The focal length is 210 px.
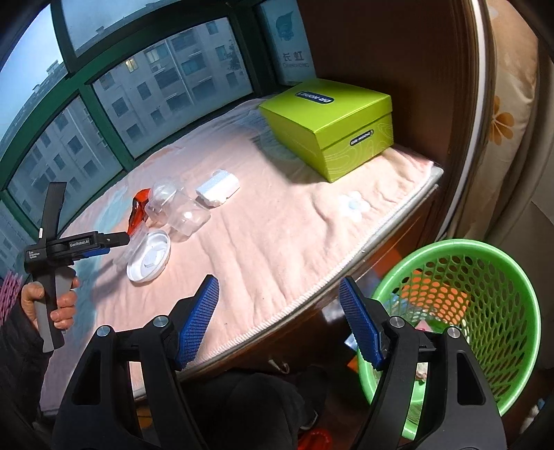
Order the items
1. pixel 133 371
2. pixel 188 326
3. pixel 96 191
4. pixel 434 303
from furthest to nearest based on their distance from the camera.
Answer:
pixel 96 191, pixel 434 303, pixel 133 371, pixel 188 326

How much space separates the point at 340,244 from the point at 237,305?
0.415ft

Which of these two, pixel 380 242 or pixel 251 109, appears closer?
pixel 380 242

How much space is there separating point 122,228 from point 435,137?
24.55 inches

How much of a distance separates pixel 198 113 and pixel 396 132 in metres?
0.714

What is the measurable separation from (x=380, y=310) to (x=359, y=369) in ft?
0.506

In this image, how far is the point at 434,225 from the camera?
0.351m

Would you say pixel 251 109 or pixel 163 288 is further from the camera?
pixel 251 109

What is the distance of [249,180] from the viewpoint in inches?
13.90

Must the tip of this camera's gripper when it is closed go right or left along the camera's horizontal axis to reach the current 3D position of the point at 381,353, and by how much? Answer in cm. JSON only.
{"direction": "right", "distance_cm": 3.5}

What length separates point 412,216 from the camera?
10.64 inches

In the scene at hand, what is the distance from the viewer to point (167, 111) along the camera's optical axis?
63.9 centimetres

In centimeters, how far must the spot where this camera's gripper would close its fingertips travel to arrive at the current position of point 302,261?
9.6

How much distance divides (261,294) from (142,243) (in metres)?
0.241

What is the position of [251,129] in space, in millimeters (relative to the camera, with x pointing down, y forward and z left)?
(-246, 514, 71)

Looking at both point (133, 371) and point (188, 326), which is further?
point (133, 371)

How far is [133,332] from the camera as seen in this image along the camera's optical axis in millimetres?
66

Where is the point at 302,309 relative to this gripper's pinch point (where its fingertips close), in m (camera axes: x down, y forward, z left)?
(0.051, 0.075, -0.023)

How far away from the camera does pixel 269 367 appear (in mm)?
309

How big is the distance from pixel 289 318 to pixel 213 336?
81mm

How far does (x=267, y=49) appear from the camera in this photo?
629mm

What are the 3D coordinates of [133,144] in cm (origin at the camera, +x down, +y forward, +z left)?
(-29.9, 63.2, 54.9)

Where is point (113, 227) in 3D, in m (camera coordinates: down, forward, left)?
(0.010, 0.411, 0.408)

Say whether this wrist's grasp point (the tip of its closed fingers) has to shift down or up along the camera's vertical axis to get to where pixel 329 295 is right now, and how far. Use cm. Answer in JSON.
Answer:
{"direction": "down", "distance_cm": 4.5}

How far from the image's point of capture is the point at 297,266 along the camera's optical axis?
0.220 metres

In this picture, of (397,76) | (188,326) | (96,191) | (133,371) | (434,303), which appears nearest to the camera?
(188,326)

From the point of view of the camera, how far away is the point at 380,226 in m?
0.225
